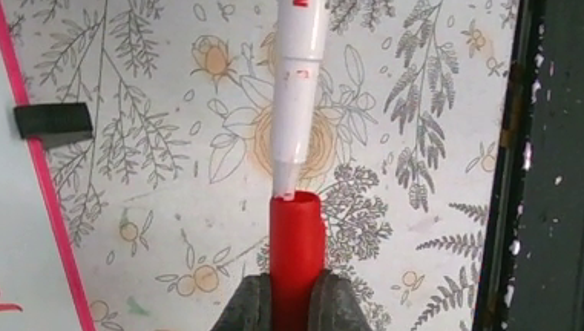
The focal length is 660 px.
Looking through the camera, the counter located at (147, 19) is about 31.4 centimeters away.
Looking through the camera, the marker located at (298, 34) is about 12.4 centimeters away.
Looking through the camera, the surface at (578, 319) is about 34.7 centimeters away.
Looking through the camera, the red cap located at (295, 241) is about 13.6 centimeters away.
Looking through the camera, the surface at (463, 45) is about 34.3 centimeters away.
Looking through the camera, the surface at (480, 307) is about 34.0 centimeters away.
